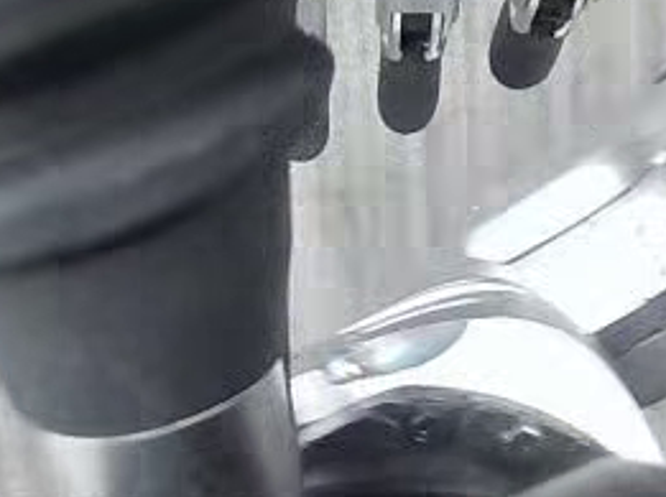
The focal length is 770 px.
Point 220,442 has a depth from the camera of 3.0 inches.
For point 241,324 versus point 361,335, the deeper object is point 361,335.
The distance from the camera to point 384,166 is 22.1 inches.
